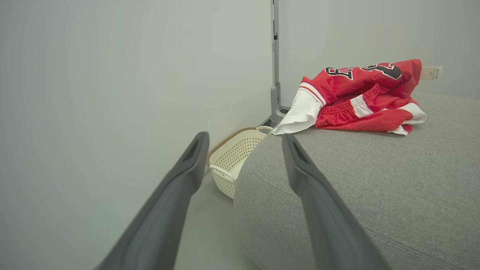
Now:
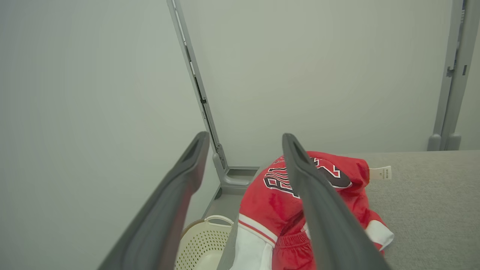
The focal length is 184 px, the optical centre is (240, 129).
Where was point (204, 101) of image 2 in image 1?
[276, 37]
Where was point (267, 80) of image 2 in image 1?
[344, 19]
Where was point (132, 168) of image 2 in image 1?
[216, 63]
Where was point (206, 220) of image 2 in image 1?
[257, 129]
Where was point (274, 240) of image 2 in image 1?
[323, 103]
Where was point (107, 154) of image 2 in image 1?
[204, 43]
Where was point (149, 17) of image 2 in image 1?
out of view
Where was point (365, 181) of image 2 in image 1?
[414, 77]
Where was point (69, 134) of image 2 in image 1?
[186, 16]
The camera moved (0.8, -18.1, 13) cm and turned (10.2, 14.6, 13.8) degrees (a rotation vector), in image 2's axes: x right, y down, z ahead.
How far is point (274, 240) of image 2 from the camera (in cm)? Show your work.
Match in image 1: (323, 103)
Lens distortion: small
Corrected for the turn = (323, 103) rotated by (-10.2, -14.6, -13.8) degrees = (267, 124)
Disparity in y = 124 - 240 = -116 px
Pixels from centre = 124 - 129 = -5 px
Depth = (focal length * move down - pixels from centre * move ahead) / disparity = (184 * (-18.1) - (-5) * 13) / (-116) = (-3330.4 - (-65)) / (-116) = -3265.4 / (-116) = 28.2 cm
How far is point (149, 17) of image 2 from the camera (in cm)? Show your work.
Match in image 1: out of view, so can't triangulate
Depth ~ 57.3 cm
